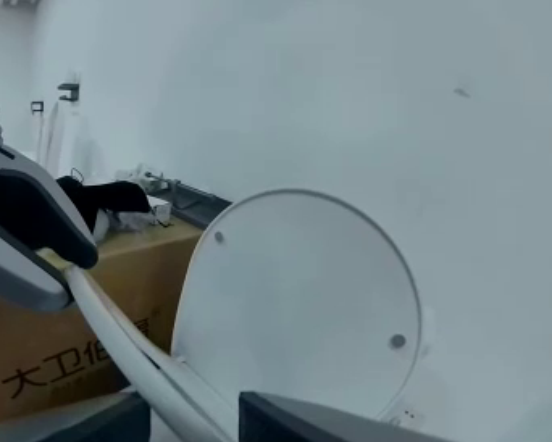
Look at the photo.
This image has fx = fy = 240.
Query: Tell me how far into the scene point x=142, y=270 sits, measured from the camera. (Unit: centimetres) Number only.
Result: 41.8
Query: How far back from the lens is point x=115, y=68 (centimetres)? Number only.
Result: 88.3
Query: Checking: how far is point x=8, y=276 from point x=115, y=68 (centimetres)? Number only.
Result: 122.8
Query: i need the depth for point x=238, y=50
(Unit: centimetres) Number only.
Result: 58.7
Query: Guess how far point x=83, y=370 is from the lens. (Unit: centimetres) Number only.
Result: 33.4
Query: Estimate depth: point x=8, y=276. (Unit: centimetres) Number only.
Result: 6.5
